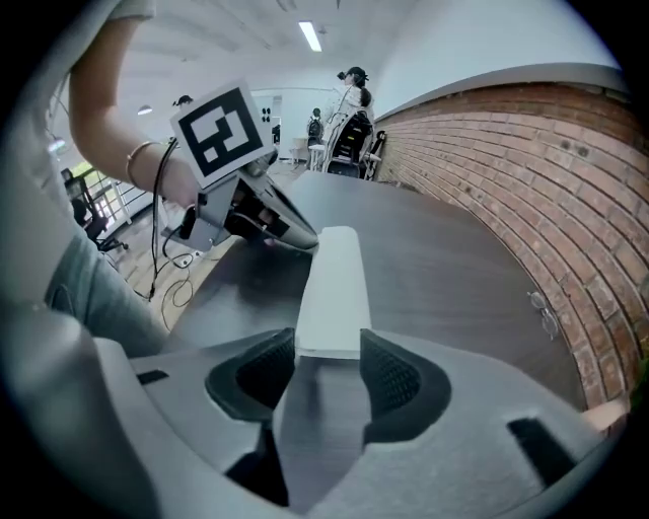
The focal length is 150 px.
Q: How far is the spot at (325, 273) from the case @ (332, 288), in inches?
A: 1
Q: Tell me how far into the scene the spot at (392, 205) sits, measured from the camera. Answer in inches.
A: 16
Q: Relative to the camera, is the case @ (332, 288) nearer than the spot at (457, 250)?
A: Yes
Q: Let me know the depth of the spot at (334, 355). Answer in inches.
A: 4
Q: Where along the depth axis is the spot at (325, 273), counting from the camera, in inches?
A: 6
Q: Find the distance between the spot at (354, 378) and the camera. Answer in inches.
A: 4
Q: Report the depth value at the spot at (283, 279). Answer in inches.
A: 7
